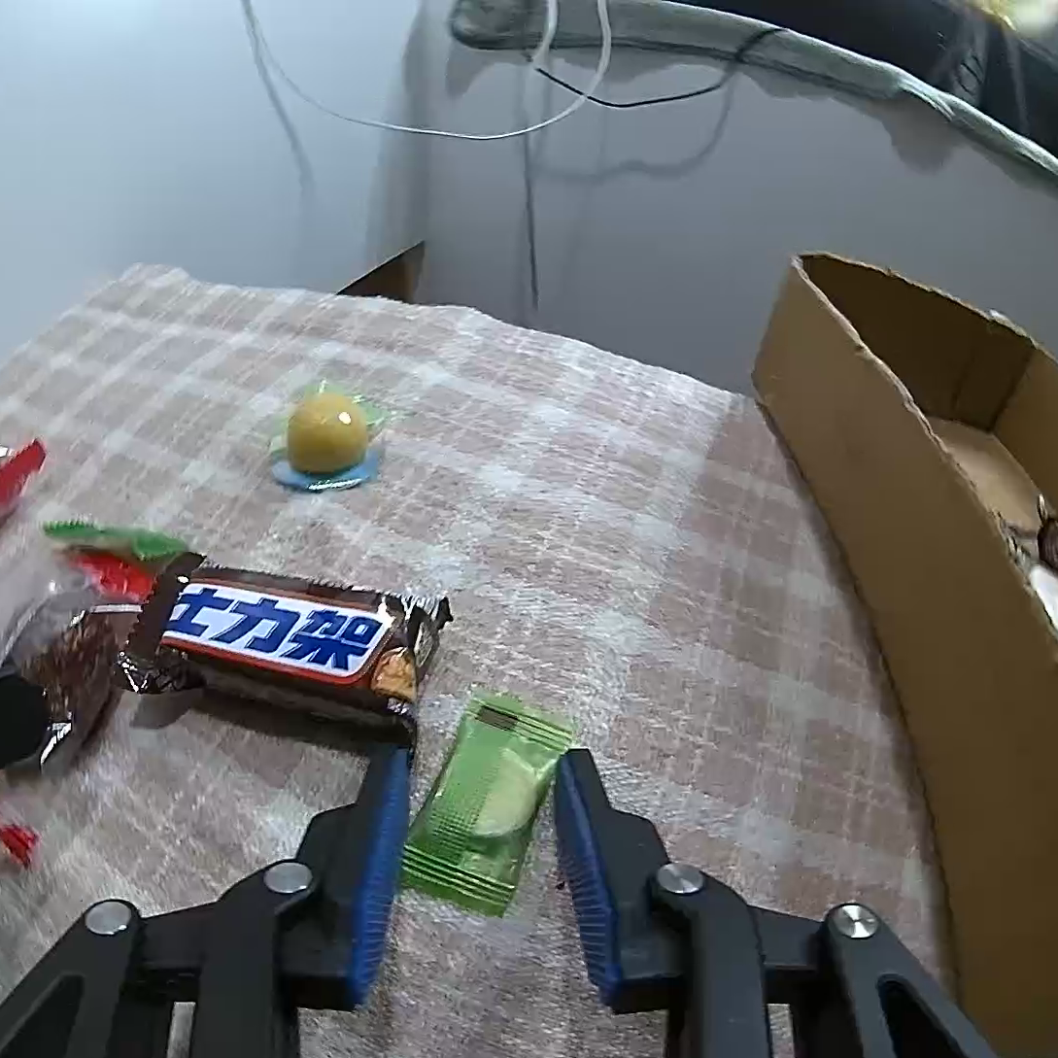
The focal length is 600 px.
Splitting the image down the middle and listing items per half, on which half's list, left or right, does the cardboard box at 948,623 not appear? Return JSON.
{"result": "left"}

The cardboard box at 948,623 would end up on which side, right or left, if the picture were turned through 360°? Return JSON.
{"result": "right"}

